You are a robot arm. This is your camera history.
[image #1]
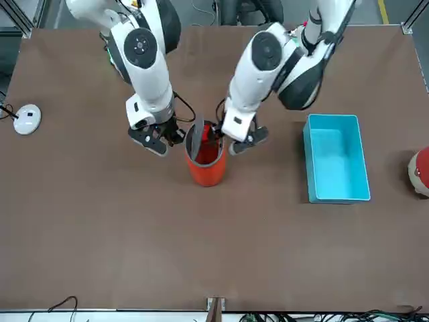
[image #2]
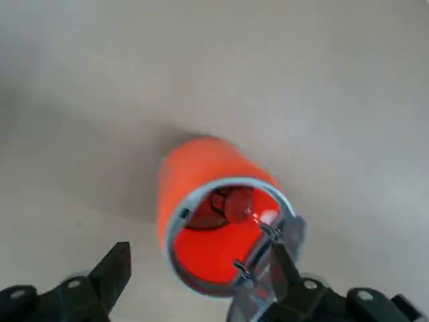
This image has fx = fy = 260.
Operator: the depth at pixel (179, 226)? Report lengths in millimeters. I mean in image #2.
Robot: 292 mm
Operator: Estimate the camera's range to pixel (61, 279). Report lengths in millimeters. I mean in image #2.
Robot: 504 mm
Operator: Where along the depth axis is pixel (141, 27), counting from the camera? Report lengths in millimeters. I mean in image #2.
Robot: 411 mm
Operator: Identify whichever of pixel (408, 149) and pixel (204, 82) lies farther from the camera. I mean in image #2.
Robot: pixel (408, 149)
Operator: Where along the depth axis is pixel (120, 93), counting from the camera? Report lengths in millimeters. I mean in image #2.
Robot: 431 mm
